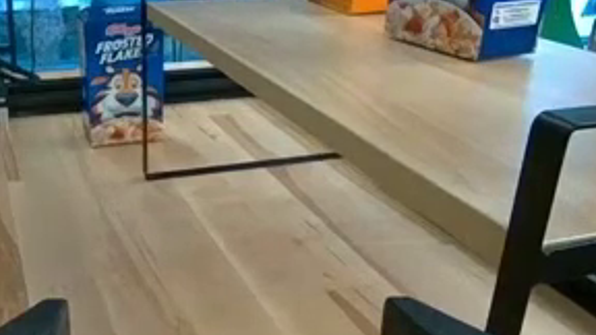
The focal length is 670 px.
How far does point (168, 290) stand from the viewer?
0.411 metres

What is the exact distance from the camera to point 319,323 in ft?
1.298

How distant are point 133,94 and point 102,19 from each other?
7.4 centimetres

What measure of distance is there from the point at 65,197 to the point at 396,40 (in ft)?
0.919

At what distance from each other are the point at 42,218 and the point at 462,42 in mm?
314

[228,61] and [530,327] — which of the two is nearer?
[228,61]

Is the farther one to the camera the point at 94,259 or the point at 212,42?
the point at 94,259

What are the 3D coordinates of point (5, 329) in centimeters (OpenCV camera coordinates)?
(-4.0, 2.2, 8.6)

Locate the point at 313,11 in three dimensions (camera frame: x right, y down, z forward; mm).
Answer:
(8, -109, 489)

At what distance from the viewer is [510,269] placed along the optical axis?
0.181m

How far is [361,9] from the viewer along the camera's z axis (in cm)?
48.6

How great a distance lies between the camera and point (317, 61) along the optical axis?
0.359 meters

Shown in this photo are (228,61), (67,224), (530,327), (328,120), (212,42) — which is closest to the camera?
(328,120)

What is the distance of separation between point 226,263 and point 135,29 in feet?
0.874

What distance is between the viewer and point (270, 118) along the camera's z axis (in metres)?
0.737

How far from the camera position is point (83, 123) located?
27.19 inches

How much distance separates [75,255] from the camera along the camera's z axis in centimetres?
43.7

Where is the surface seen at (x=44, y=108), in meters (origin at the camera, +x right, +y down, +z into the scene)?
(-0.281, -0.067, 0.714)

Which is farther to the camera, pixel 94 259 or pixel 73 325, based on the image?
pixel 94 259

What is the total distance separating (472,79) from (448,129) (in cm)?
8.0

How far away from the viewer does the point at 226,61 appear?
36.5 centimetres

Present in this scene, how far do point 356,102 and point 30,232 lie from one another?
28.4 cm

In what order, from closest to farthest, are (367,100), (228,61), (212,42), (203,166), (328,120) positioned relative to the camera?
1. (328,120)
2. (367,100)
3. (228,61)
4. (212,42)
5. (203,166)
